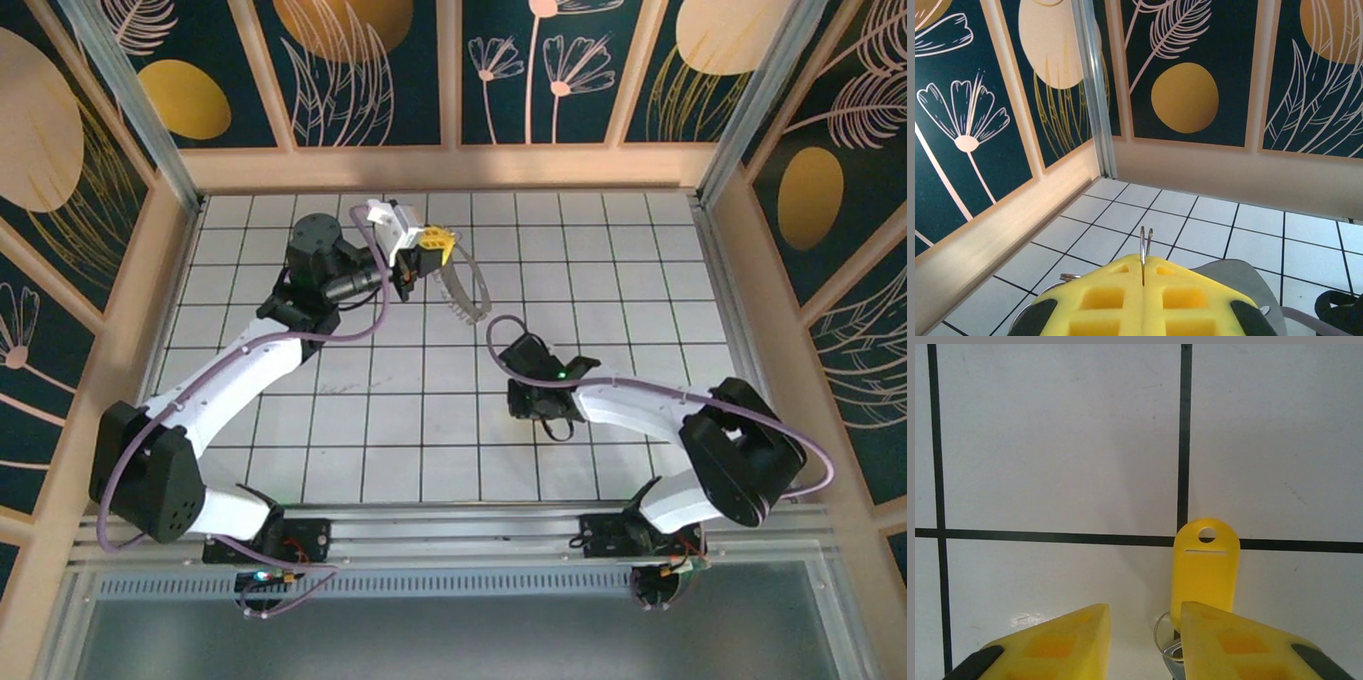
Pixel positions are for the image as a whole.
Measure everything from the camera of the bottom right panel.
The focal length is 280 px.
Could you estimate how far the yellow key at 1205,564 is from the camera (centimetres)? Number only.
9.5
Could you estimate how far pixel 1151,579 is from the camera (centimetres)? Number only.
10.6
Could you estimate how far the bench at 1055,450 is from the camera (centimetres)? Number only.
10.6
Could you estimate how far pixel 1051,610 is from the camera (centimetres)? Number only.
11.2
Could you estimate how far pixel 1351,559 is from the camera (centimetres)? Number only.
9.7
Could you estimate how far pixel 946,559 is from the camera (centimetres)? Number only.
11.6
